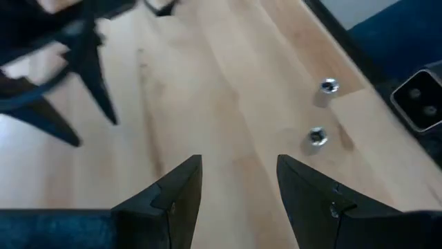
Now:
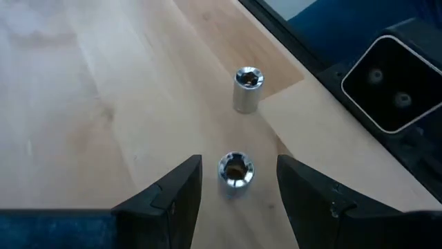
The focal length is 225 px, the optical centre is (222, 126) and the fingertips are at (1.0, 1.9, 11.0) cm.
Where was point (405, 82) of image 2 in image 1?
[434, 99]
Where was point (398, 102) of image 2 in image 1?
[426, 111]
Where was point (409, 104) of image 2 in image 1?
[434, 113]
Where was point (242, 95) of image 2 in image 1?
[321, 95]
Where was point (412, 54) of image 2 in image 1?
[439, 84]
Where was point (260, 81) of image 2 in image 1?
[335, 88]
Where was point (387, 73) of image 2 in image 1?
[423, 92]
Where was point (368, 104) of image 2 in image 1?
[408, 111]
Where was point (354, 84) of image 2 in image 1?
[401, 96]
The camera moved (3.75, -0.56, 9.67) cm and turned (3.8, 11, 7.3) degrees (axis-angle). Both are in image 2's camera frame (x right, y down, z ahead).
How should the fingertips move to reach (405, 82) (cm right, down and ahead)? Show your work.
In image 1: (434, 99)
Lens distortion: small
Corrected for the turn = (434, 99) rotated by (-3.8, -11, -7.3) degrees = (360, 96)
Shift in x = 360 - 405 = -45 px
Pixels from centre = 360 - 222 = 138 px
Depth = (focal length × move right - pixels from centre × move ahead) / shift = (225 × 3.75 - 138 × 9.67) / (-45) = (843.75 - 1334.46) / (-45) = -490.71 / (-45) = 10.9 cm
Right of the camera = (x - centre x) × depth / focal length = (405 - 222) × 10.9 / 225 = 8.9 cm
Down from the camera = (y - centre y) × depth / focal length = (82 - 126) × 10.9 / 225 = -2.1 cm
From the fingertips = (right, down, depth) - fingertips = (8.9, -2.1, 10.9) - (1.0, 1.9, 11.0) = (7.9, -4.0, -0.1) cm
Between the fingers? no
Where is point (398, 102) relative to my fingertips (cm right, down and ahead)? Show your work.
In image 1: (426, 111)
Lens distortion: small
Corrected for the turn = (426, 111) rotated by (-3.8, -11, -7.3) degrees = (356, 107)
Shift in x = 356 - 398 = -42 px
Pixels from centre = 356 - 222 = 134 px
Depth = (focal length × move right - pixels from centre × move ahead) / shift = (225 × 3.75 - 134 × 9.67) / (-42) = (843.75 - 1295.78) / (-42) = -452.03 / (-42) = 10.8 cm
Right of the camera = (x - centre x) × depth / focal length = (398 - 222) × 10.8 / 225 = 8.4 cm
Down from the camera = (y - centre y) × depth / focal length = (102 - 126) × 10.8 / 225 = -1.2 cm
From the fingertips = (right, down, depth) - fingertips = (8.4, -1.2, 10.8) - (1.0, 1.9, 11.0) = (7.4, -3.1, -0.2) cm
Between the fingers? no
